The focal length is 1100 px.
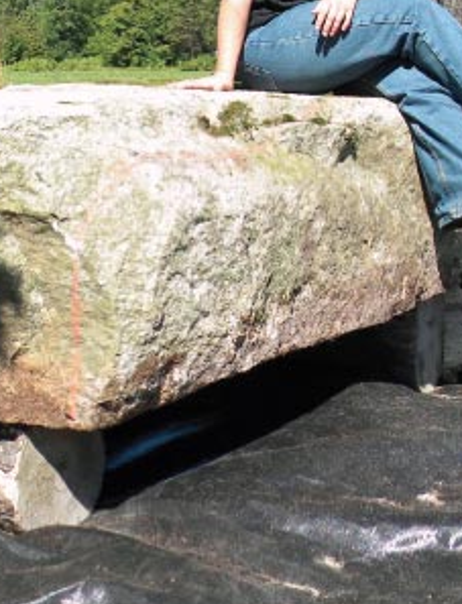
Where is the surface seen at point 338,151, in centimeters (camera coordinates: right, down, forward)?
(33, -46, 332)

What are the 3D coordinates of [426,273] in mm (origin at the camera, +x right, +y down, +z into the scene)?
(673, -100, 3800)

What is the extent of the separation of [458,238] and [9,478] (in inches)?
82.6

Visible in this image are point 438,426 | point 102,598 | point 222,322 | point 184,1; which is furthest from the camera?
point 184,1

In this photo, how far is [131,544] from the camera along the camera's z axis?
269cm

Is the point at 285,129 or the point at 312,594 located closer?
the point at 312,594

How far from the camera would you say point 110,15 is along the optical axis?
11830 mm

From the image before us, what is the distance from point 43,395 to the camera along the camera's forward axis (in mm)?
2741

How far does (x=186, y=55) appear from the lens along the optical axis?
1600cm

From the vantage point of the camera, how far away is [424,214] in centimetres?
374

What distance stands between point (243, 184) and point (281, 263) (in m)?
0.28

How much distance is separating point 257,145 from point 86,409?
0.89 meters

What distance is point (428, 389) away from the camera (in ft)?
13.7

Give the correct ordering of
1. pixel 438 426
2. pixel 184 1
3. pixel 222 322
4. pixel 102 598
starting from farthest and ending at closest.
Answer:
1. pixel 184 1
2. pixel 438 426
3. pixel 222 322
4. pixel 102 598

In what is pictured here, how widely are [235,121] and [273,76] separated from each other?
707 millimetres

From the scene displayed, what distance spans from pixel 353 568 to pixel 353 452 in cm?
49

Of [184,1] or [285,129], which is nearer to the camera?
[285,129]

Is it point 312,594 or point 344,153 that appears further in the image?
point 344,153

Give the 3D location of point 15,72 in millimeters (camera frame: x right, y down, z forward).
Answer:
(-1165, -1239, 5865)

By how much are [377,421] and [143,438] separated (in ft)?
2.46

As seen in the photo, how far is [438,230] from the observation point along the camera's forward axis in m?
3.88

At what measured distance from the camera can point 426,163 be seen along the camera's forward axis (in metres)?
3.67

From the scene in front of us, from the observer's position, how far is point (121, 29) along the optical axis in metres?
12.3
